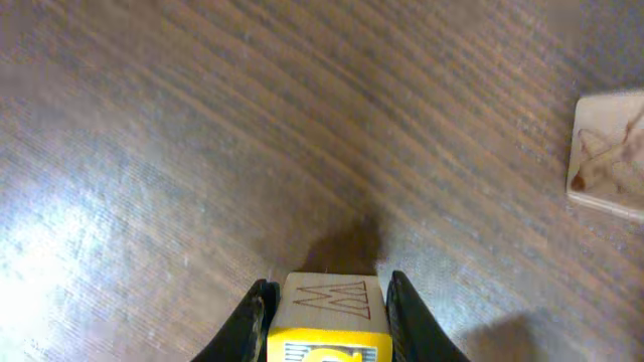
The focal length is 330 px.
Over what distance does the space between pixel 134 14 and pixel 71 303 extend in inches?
4.05

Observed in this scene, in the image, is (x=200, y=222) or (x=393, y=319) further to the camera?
(x=200, y=222)

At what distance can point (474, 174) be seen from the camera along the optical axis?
104mm

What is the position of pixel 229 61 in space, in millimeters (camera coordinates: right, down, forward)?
(-29, -37, 101)

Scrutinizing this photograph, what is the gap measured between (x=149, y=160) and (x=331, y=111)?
6.2 cm

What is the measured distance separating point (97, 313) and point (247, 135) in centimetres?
8.6

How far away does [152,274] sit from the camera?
114mm

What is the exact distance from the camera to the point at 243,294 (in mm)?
115

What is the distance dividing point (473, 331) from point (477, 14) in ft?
0.341

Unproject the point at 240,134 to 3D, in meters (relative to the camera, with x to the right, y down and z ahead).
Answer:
(-0.026, -0.015, 0.105)

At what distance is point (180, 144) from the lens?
107mm

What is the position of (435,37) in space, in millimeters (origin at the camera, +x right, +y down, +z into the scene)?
(34, -43, 98)

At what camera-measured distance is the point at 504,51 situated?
9.8cm

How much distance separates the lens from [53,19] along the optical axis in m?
0.101

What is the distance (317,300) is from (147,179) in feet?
0.227

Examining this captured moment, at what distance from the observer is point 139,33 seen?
3.98 inches

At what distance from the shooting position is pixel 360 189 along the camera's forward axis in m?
0.107

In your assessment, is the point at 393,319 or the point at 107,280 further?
the point at 107,280

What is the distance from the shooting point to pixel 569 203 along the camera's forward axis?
105 mm

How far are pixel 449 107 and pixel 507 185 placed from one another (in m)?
0.032

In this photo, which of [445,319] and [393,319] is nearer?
[393,319]
